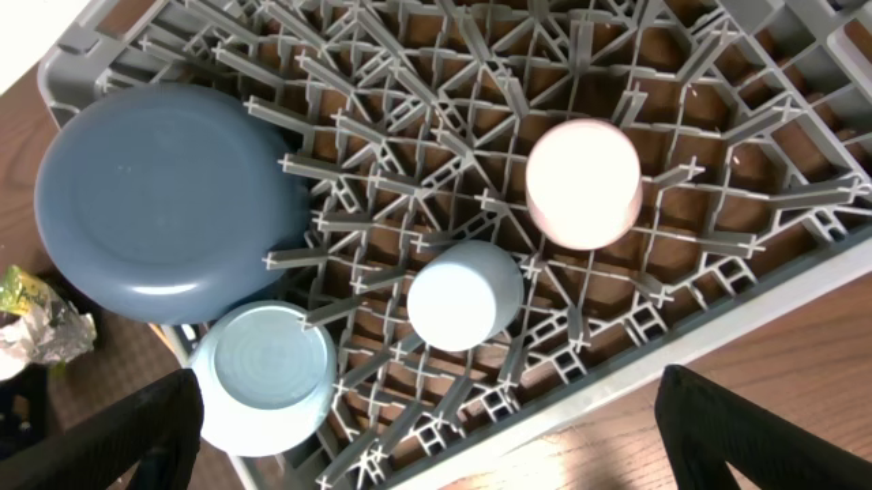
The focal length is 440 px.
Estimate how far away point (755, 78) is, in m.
0.299
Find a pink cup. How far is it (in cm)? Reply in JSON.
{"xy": [582, 162], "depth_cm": 23.1}
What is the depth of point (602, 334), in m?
0.343
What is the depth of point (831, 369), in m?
0.300
